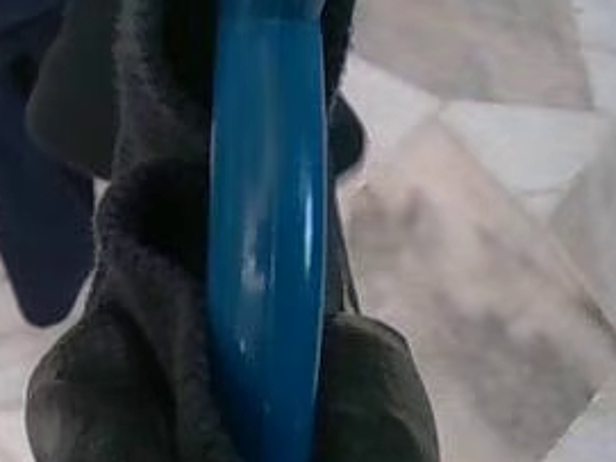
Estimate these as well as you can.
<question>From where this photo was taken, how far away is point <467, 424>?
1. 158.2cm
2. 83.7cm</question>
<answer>2</answer>
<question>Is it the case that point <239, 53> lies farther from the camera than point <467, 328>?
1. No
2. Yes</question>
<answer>1</answer>
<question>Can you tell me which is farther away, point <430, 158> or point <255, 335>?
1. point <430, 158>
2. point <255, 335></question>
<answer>1</answer>
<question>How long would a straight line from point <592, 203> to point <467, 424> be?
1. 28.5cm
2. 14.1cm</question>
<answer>1</answer>
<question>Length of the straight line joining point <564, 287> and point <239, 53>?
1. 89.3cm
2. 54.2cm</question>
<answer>1</answer>
